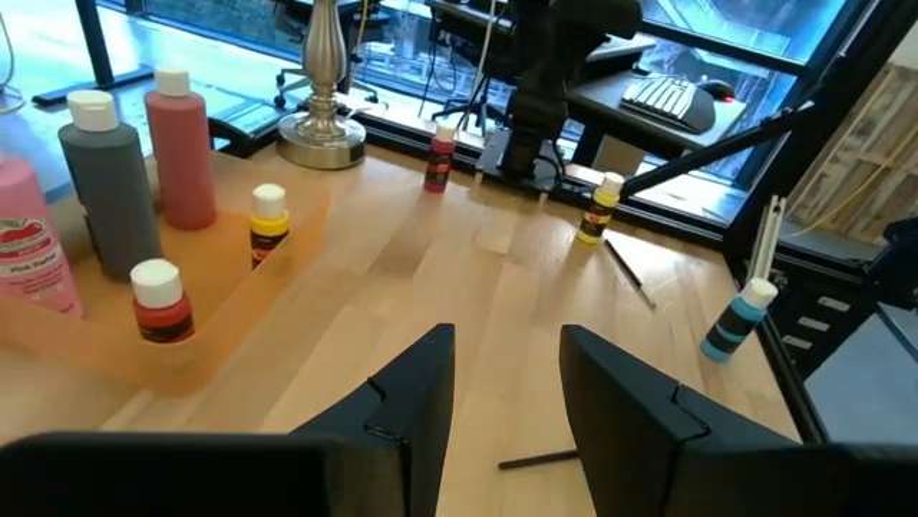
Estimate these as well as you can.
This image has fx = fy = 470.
lateral correction for the orange tray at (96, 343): Left.
forward end effector travel left to the orange tray: 17.9 centimeters.
the orange tray offset above or below gripper aim (wrist camera): 10.4 centimeters down.
